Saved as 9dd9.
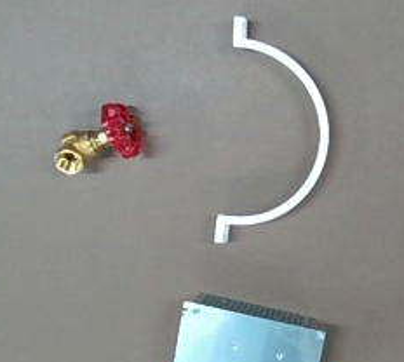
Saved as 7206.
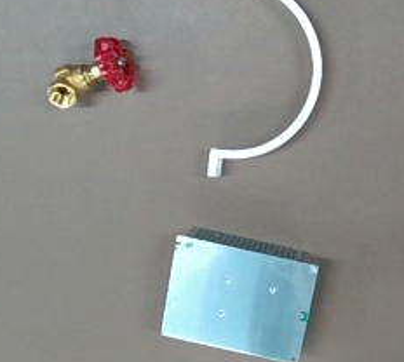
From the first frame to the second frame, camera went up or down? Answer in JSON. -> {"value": "down"}
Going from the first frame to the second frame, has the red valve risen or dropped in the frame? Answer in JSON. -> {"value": "risen"}
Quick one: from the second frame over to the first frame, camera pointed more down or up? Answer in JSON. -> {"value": "up"}
